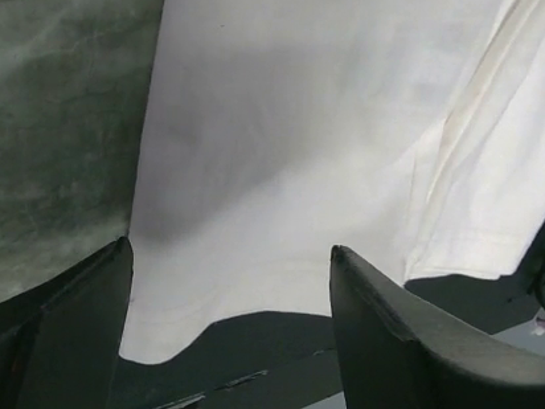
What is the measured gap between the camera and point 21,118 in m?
0.132

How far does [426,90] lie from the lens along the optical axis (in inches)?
7.88

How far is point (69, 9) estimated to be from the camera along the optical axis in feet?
0.401

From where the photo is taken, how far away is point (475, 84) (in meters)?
0.217

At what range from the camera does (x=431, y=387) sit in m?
0.068

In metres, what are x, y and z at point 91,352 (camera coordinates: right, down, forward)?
(-0.040, 0.033, 0.114)

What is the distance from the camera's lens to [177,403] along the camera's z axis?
0.782 ft

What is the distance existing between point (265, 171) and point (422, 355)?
0.382ft

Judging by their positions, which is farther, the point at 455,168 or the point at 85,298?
the point at 455,168

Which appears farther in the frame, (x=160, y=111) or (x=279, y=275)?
(x=279, y=275)

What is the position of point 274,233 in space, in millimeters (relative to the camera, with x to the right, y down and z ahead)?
(1, 11, 199)

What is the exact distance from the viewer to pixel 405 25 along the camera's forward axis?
179 mm

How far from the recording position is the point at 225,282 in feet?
0.653

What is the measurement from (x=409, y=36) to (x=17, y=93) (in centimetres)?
12.9

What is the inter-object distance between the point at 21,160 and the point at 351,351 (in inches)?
3.93

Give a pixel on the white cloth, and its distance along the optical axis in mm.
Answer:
[357, 69], 180 mm

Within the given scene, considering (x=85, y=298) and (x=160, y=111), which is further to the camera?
(x=160, y=111)

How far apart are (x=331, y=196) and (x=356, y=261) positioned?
82 millimetres
